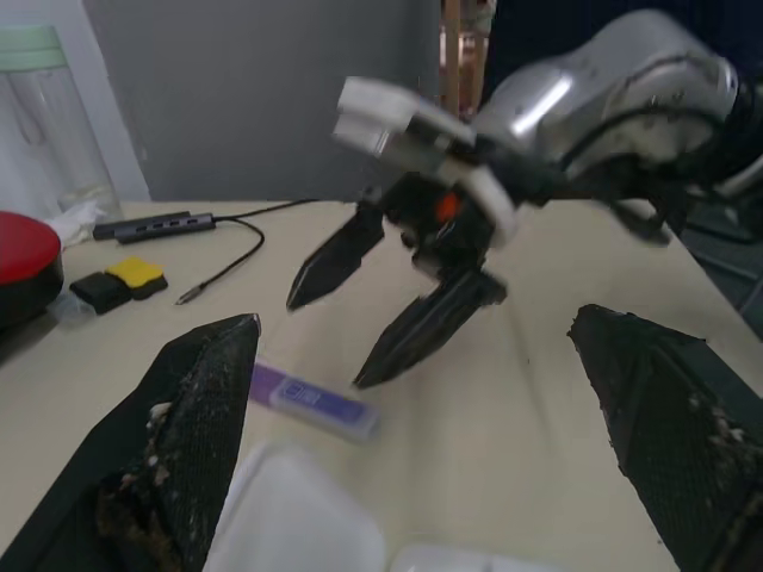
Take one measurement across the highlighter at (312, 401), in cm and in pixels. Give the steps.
Real span ≈ 2.7 cm
Edges: (305, 421), (318, 386)
Span in pixels = √((318 − 305)² + (421 − 386)²) = 37 px
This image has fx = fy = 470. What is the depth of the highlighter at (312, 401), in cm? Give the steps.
Distance from the camera = focal length × real span / span in pixels = 470 × 2.7 / 37 = 34.3 cm
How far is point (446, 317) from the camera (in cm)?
21.3
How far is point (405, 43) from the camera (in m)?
0.846
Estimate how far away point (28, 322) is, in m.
0.453
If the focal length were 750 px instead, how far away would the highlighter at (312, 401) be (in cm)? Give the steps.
Distance from the camera = focal length × real span / span in pixels = 750 × 2.7 / 37 = 54.7 cm
